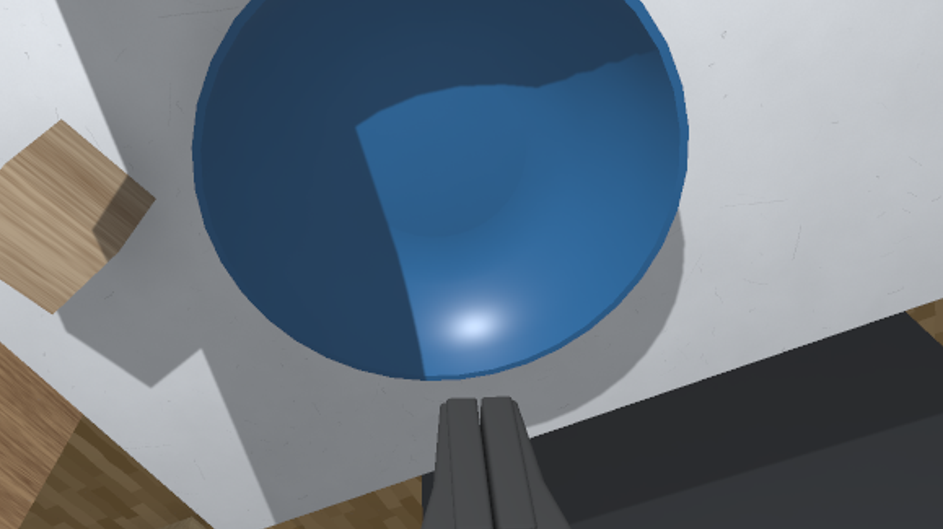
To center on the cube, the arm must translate left.
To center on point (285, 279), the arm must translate left.
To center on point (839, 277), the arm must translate right.
